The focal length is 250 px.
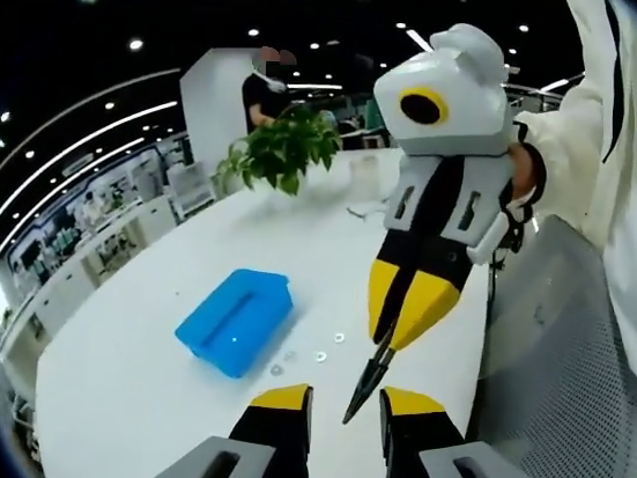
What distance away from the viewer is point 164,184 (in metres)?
2.845

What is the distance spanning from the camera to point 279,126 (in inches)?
26.35

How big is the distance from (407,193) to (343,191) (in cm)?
70.9

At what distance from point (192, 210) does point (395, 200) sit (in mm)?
2767

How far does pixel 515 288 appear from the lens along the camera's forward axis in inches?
10.18

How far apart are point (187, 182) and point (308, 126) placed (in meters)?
2.328

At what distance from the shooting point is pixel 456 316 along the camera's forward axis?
0.284m

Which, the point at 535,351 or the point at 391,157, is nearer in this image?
the point at 535,351

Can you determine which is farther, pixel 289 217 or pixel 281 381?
pixel 289 217

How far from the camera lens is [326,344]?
0.300 metres

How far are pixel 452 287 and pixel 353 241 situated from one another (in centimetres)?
41.9

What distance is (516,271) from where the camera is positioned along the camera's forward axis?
263 millimetres

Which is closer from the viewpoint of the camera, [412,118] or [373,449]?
[412,118]

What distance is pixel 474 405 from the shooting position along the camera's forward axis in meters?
0.189

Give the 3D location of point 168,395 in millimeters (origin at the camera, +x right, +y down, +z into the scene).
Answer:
(-234, 217, 256)

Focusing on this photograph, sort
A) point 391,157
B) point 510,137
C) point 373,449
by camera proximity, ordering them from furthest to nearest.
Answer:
point 391,157 > point 373,449 > point 510,137

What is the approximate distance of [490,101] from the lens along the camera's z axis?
0.088m

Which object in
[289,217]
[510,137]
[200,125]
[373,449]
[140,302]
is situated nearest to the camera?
[510,137]

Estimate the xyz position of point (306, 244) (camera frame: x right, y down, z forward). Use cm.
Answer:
(-2.6, 1.3, 55.1)

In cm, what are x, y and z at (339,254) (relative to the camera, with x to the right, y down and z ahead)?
(4.2, 3.0, 48.9)

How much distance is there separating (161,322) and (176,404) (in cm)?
21.9

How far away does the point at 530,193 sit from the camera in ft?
0.471

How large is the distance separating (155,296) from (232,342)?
33.2 centimetres
